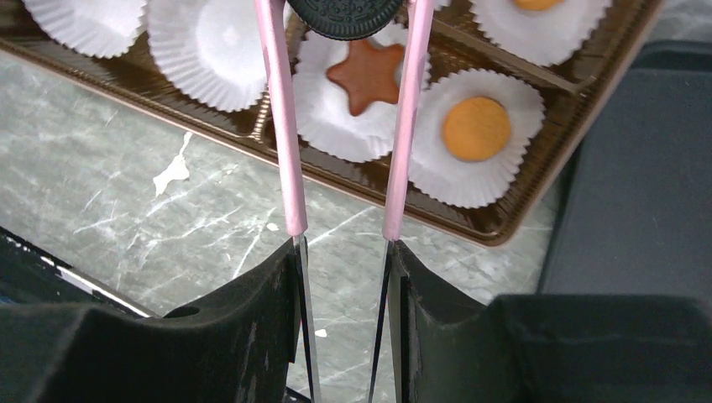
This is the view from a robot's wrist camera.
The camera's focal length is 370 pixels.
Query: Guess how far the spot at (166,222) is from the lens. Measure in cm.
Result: 28.0 centimetres
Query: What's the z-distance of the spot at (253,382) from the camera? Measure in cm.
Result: 7.4 centimetres
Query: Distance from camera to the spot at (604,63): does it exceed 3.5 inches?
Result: yes
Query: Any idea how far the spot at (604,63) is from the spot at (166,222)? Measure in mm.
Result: 305 millimetres
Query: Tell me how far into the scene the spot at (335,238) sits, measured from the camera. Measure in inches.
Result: 11.1 inches
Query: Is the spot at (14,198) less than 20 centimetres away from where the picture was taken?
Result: no
